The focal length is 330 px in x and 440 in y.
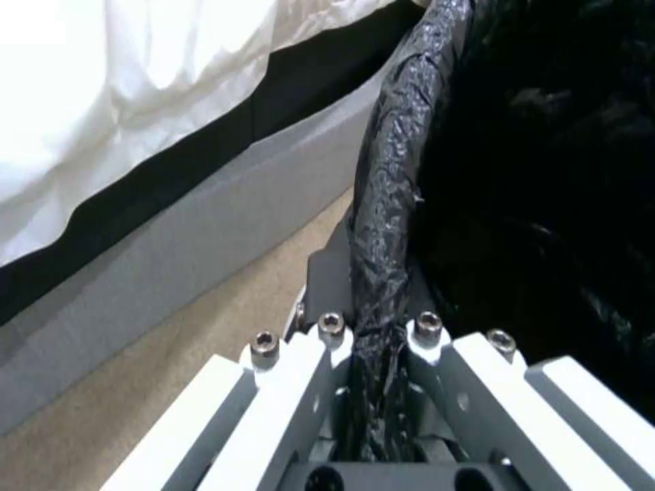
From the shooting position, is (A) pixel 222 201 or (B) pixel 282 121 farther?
(B) pixel 282 121

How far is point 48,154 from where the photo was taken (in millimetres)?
258

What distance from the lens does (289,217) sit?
711 millimetres

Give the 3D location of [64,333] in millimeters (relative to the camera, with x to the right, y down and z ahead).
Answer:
(-350, 89, 439)

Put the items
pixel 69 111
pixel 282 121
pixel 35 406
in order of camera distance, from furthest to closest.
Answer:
pixel 282 121 > pixel 35 406 > pixel 69 111

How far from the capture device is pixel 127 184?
1.286ft

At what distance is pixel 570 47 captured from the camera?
16.4 cm

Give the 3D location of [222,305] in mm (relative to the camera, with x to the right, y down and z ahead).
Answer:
(-194, 85, 614)

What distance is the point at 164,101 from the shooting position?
34.2cm

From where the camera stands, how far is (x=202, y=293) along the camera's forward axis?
0.616 metres

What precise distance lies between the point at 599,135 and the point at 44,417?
0.657 meters

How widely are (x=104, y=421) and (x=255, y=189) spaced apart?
0.349 meters

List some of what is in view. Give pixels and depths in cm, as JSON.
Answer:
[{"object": "bin", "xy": [388, 176], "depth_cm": 11.0}]

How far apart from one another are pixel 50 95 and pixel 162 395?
36.7 cm

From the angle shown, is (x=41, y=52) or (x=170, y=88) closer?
(x=41, y=52)

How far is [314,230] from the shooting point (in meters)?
0.760

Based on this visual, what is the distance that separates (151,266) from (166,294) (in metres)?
0.062

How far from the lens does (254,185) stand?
1.930ft
